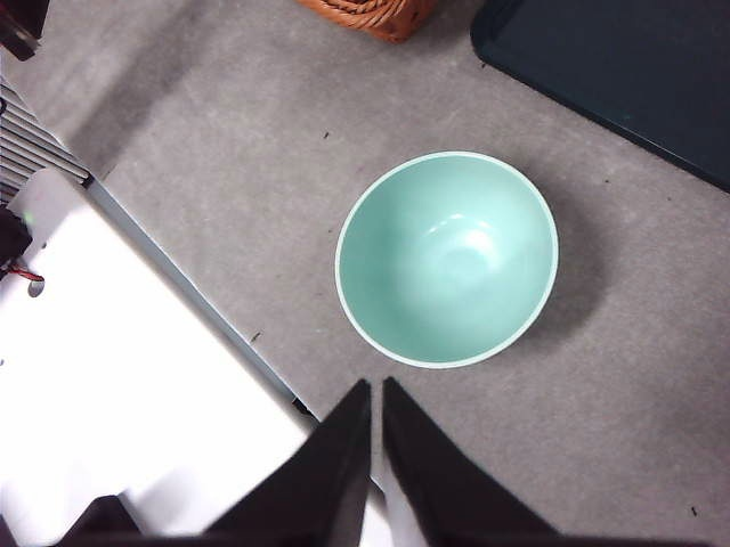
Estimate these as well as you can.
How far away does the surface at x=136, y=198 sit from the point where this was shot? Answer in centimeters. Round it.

about 44 cm

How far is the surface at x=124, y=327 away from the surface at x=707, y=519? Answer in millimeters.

about 397 mm

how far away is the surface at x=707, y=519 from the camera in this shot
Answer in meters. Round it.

about 0.25 m

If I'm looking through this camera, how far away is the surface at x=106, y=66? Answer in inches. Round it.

about 19 in

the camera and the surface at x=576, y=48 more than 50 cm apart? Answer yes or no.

no

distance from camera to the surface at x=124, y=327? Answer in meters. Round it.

about 0.40 m

